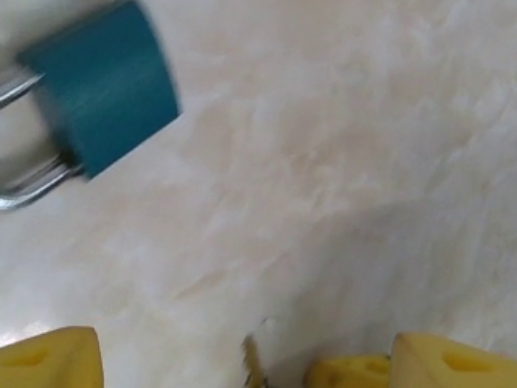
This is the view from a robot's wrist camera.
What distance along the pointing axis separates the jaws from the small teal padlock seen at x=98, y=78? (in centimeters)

7.5 centimeters

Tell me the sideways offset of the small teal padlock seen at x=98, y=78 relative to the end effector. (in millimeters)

Left: 37 millimeters

